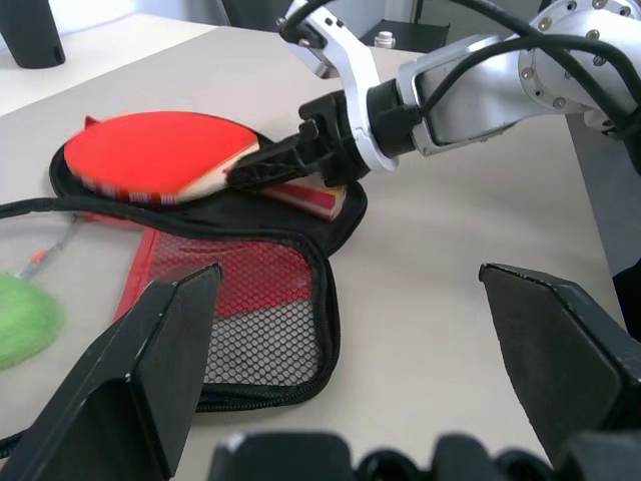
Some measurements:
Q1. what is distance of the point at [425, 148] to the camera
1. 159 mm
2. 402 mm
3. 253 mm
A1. 3.

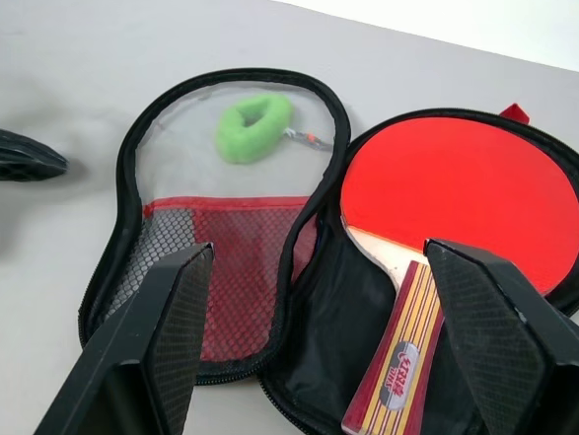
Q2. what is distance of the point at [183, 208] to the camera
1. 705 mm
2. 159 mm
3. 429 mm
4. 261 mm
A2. 4.

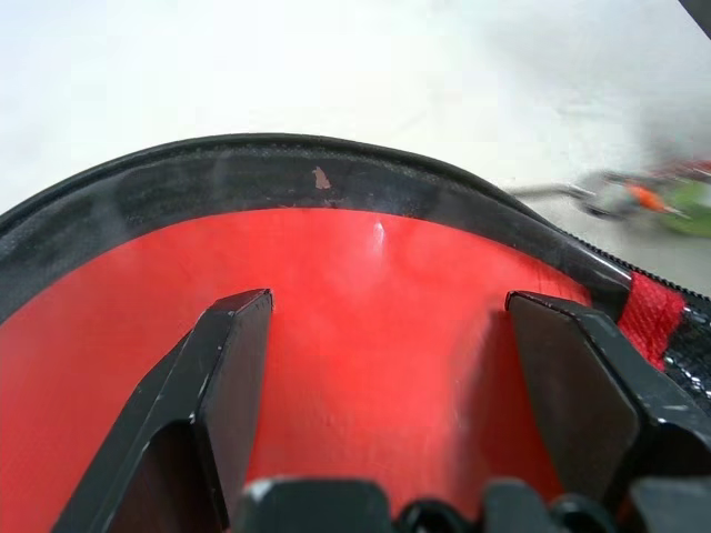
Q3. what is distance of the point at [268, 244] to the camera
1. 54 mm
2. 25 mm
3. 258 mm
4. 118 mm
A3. 4.

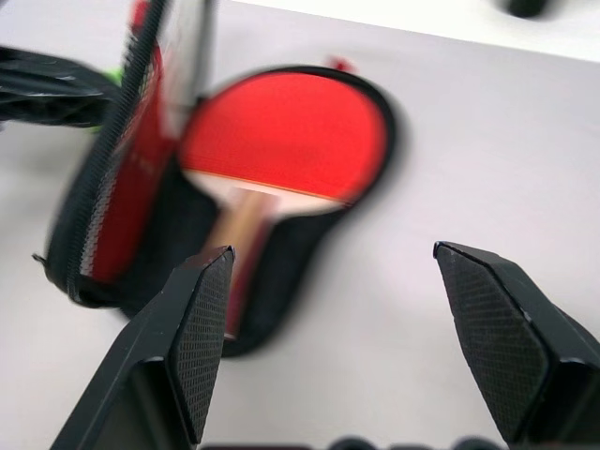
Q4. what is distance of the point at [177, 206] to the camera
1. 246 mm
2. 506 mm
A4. 1.

